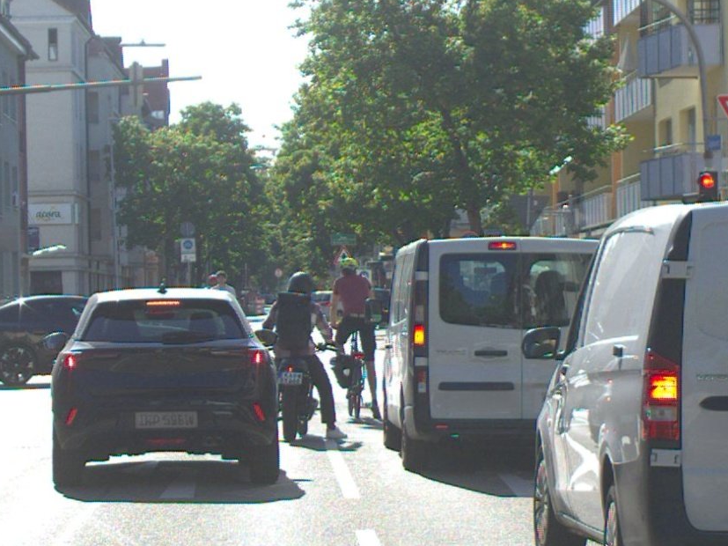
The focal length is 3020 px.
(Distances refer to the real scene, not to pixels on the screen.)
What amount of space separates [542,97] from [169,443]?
52.8m

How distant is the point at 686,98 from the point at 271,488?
55.7 meters

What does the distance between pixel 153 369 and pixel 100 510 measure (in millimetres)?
2646

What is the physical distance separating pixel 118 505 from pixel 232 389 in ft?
7.86

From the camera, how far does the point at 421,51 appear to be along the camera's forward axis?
7317 centimetres

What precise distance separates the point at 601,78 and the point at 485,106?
541 centimetres

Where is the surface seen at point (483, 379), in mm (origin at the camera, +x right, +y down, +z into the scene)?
(978, 859, 24671)

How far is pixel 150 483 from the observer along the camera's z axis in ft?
76.8

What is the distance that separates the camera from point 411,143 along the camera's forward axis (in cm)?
7770

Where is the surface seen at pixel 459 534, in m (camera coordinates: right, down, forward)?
(0.59, 1.60, 18.48)

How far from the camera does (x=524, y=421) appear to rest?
24642 mm

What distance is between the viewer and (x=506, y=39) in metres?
73.8

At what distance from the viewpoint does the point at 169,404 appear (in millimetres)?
22829

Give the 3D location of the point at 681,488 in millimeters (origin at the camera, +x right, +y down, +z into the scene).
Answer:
(1283, 864, 12224)

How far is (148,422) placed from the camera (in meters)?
22.9

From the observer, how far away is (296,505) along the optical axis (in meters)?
20.8

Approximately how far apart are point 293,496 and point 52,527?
2971 mm

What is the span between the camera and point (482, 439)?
25386mm
